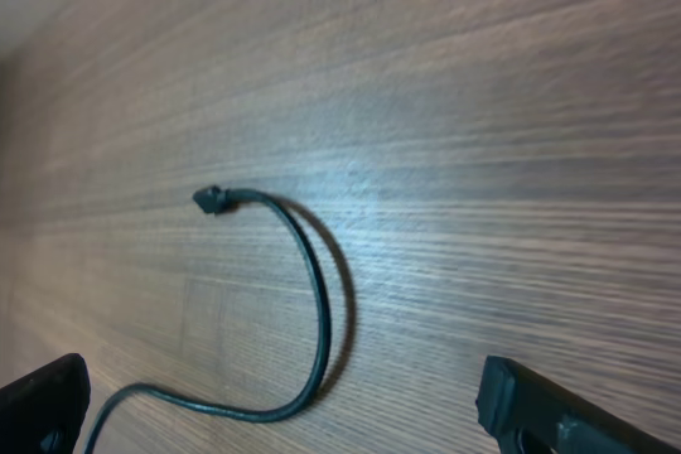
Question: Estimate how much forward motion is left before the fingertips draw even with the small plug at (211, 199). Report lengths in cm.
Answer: 15.4 centimeters

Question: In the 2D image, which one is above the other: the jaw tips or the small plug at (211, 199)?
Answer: the small plug at (211, 199)

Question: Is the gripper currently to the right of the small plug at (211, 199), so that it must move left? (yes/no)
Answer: yes

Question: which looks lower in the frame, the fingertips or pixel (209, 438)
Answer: pixel (209, 438)

